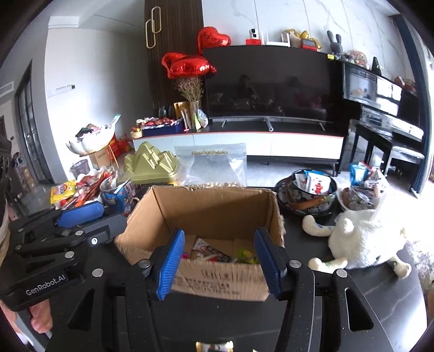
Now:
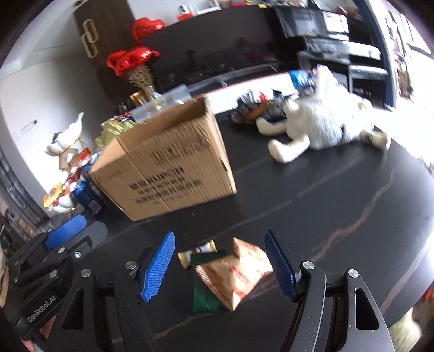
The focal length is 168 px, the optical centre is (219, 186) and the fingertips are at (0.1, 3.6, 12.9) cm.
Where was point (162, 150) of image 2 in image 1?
[218, 273]
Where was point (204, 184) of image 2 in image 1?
[241, 294]
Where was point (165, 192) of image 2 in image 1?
[199, 288]
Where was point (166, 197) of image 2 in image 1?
[197, 289]
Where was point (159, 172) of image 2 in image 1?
[202, 280]
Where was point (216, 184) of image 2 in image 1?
[252, 296]
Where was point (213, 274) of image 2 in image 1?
out of view
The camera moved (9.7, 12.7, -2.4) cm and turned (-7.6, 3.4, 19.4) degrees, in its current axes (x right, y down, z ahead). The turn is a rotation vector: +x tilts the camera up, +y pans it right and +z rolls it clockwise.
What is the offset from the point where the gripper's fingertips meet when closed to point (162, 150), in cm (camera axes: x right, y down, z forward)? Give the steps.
Match in image 1: (218, 273)
Lens distortion: too large to triangulate
Depth by eye: about 21.8 cm
Right of the camera: about -7.9 cm
Down from the camera: about -5.0 cm
Offset = (right, down, depth) - fingertips = (-7.9, -5.0, 21.8) - (0.1, 3.6, 12.9) = (-8.0, -8.6, 8.9) cm
Between the fingers? no
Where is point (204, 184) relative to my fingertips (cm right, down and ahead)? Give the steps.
Match in image 1: (241, 294)
Lens distortion: too large to triangulate
Depth by eye: about 27.3 cm
Right of the camera = (x - centre x) * depth / focal length = (204 - 219) * 27.3 / 168 = -2.4 cm
Down from the camera = (y - centre y) * depth / focal length = (184 - 186) * 27.3 / 168 = -0.3 cm
Offset = (right, down, depth) - fingertips = (-2.4, -0.3, 27.3) - (0.1, 3.6, 12.9) = (-2.5, -3.9, 14.4) cm
Between the fingers? no
